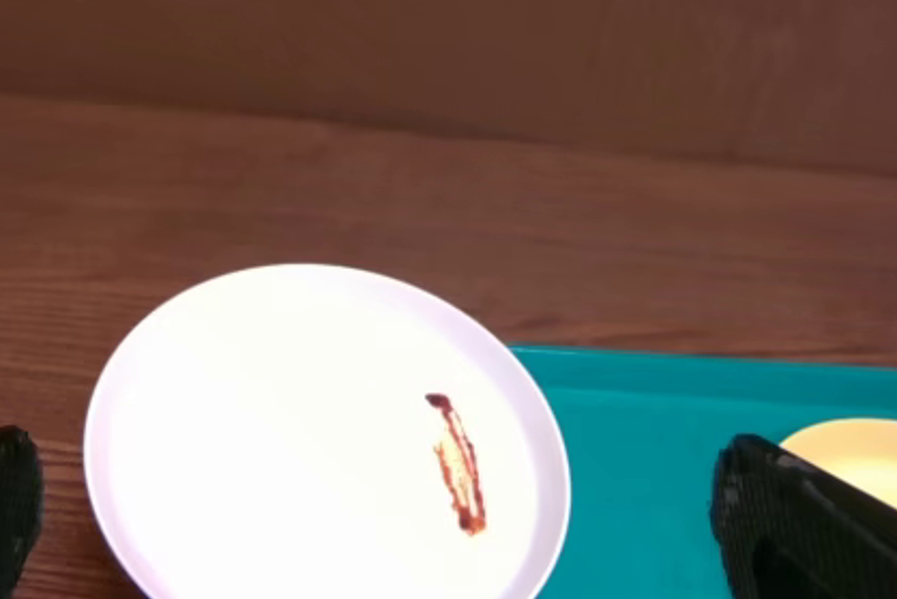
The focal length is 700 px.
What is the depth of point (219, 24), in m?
0.586
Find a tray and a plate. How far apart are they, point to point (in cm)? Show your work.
Tray: pixel (649, 408), depth ≈ 34.1 cm
Plate: pixel (316, 406), depth ≈ 31.1 cm
Difference across the image ≈ 16.1 cm
Depth difference = 34.1 − 31.1 = 3.0 cm
Distance = √(difference across the image² + depth difference²) = √(16.1² + 3.0²) = 16.4 cm
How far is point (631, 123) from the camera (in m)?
0.610
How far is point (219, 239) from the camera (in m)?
0.445
